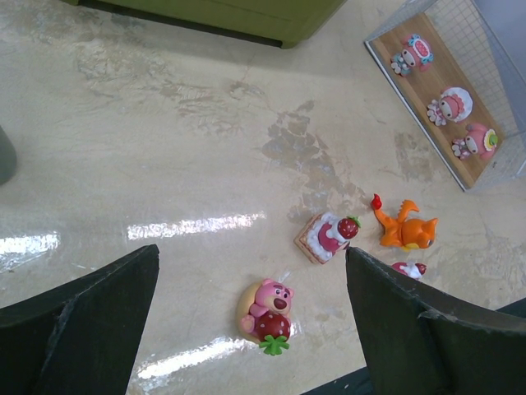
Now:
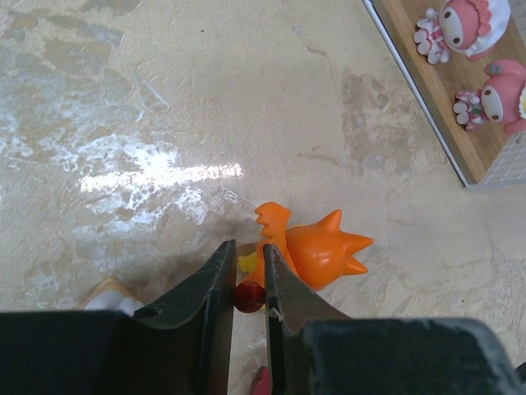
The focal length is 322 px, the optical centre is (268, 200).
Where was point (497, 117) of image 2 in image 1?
[475, 150]
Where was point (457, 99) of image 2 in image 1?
[453, 143]
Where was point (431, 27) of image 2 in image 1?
[435, 108]
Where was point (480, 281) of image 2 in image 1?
[480, 246]
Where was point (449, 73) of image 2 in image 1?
[447, 130]
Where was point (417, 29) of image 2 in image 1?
[428, 109]
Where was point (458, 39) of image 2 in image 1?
[449, 114]
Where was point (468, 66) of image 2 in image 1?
[457, 126]
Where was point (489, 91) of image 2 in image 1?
[469, 138]
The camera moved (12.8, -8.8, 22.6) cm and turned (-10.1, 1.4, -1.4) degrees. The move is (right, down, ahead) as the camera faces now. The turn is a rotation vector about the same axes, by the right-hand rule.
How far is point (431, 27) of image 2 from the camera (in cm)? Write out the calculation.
Match in image 1: (435, 108)
Lens distortion: small
Corrected for the turn = (435, 108) rotated by (10.1, -1.4, 1.4) degrees = (439, 49)
Parallax in y = 49 - 27 = 22 px
Pixels from centre = 49 - 200 = -151 px
Depth = (focal length * move down - pixels from centre * move ahead) / parallax = (322 * (-8.8) - (-151) * 22.6) / 22 = (-2833.6 - (-3412.6)) / 22 = 579 / 22 = 26.3 cm
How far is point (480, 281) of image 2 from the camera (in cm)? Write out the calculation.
Match in image 1: (480, 246)
Lens distortion: small
Corrected for the turn = (480, 246) rotated by (10.1, -1.4, 1.4) degrees = (466, 194)
Parallax in y = 194 - 281 = -87 px
Pixels from centre = 194 - 200 = -6 px
Depth = (focal length * move down - pixels from centre * move ahead) / parallax = (322 * (-8.8) - (-6) * 22.6) / (-87) = (-2833.6 - (-135.6)) / (-87) = -2698 / (-87) = 31.0 cm
